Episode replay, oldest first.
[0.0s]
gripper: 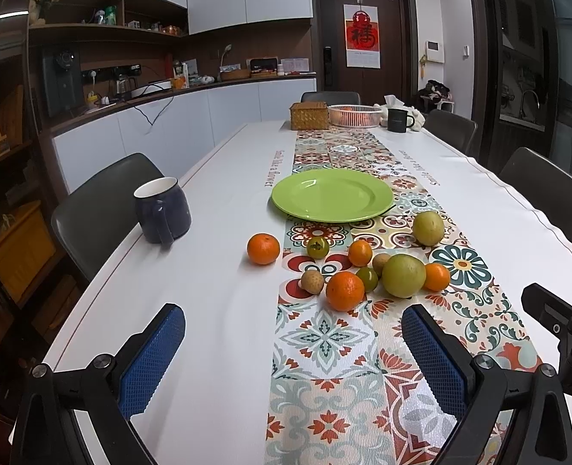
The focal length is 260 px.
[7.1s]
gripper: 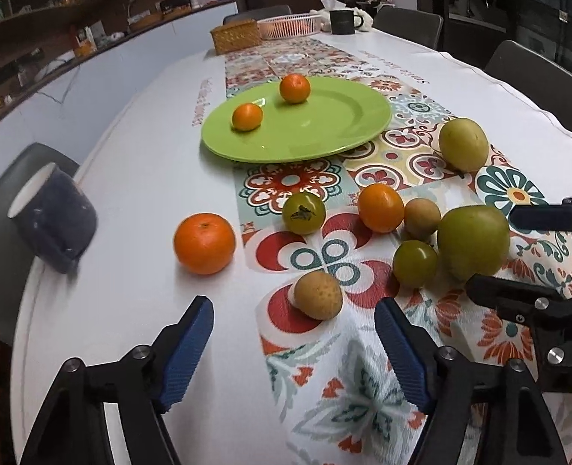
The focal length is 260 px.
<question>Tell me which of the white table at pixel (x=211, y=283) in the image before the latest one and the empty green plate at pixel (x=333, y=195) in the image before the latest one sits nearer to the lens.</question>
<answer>The white table is closer.</answer>
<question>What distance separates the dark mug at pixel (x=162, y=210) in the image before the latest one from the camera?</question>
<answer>Roughly 348 millimetres.</answer>
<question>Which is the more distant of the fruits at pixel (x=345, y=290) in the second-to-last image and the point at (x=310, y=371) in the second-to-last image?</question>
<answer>The fruits at pixel (x=345, y=290) in the second-to-last image is farther.</answer>
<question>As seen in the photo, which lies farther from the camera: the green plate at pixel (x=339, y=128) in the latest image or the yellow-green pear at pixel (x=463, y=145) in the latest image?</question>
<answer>The green plate is the farther one.</answer>
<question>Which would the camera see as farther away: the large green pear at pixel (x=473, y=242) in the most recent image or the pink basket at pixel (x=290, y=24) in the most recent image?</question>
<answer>The pink basket is further away.</answer>
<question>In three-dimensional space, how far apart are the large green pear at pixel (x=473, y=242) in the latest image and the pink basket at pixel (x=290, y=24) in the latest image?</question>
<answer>922 millimetres or so.</answer>
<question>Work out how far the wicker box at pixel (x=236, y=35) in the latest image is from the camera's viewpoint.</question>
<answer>672 millimetres or so.</answer>
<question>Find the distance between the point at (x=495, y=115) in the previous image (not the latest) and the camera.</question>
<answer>1409 millimetres or so.</answer>
